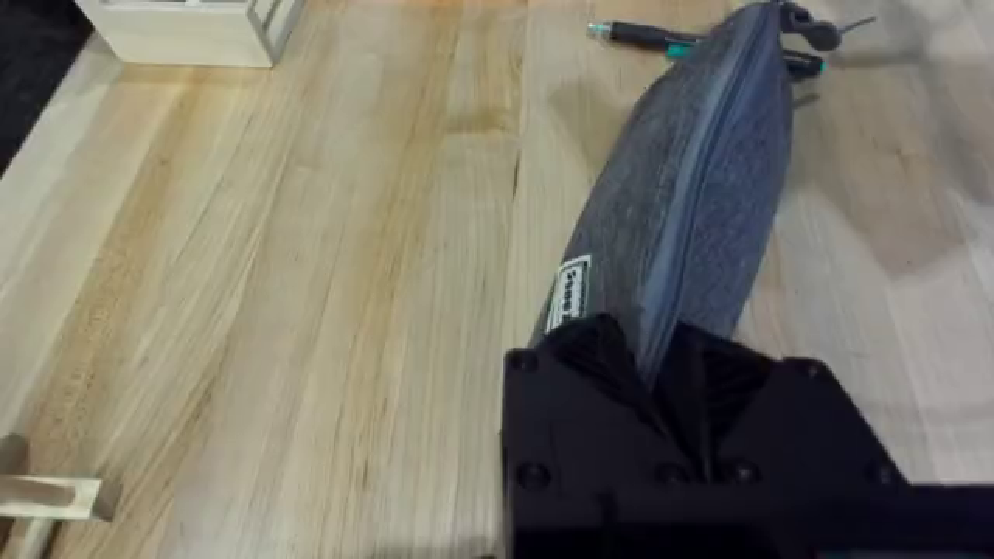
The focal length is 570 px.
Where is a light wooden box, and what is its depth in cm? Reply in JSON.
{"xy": [160, 31], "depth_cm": 36.2}
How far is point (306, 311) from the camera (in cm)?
28.6
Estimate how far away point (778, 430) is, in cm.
11.2
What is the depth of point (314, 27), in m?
0.40
